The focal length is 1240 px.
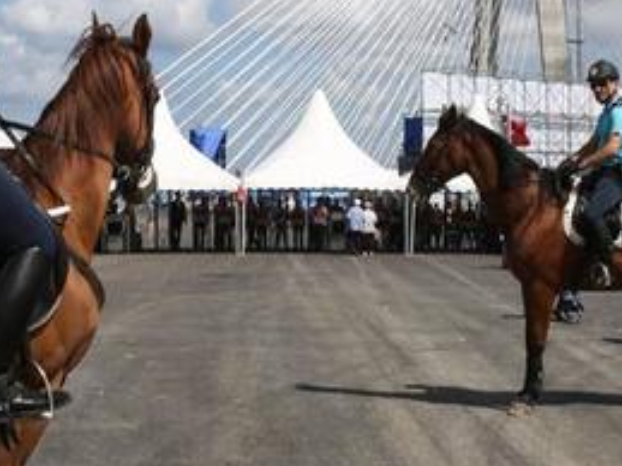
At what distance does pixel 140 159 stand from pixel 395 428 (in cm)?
381

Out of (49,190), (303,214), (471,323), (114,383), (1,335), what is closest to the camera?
(1,335)

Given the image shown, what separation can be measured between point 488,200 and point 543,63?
36584mm

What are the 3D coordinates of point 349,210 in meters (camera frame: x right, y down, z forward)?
(1.08, -0.65, 34.73)

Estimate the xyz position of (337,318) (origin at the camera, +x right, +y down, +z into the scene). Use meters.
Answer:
(0.34, 1.10, 16.17)

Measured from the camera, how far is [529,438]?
8.11 metres

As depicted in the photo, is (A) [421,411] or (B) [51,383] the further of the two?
(A) [421,411]

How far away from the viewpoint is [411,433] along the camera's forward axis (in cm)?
819

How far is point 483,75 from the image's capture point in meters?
44.4

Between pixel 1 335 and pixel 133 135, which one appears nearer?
pixel 1 335

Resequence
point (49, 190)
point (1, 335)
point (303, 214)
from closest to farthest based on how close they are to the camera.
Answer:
point (1, 335)
point (49, 190)
point (303, 214)

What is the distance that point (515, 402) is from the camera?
9103 millimetres

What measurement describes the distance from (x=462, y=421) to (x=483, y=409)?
578mm

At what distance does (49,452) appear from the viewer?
24.4 feet

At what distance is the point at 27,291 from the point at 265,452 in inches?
145

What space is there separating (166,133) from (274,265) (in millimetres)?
5325

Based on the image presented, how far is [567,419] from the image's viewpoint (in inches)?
350

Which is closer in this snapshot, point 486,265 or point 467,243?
point 486,265

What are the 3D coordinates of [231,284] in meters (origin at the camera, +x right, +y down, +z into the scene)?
(-1.42, 0.92, 22.19)

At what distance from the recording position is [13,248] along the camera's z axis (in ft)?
13.4

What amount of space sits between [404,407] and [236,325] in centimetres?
605

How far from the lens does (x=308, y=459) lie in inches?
288

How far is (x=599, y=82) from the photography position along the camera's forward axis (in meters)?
9.67
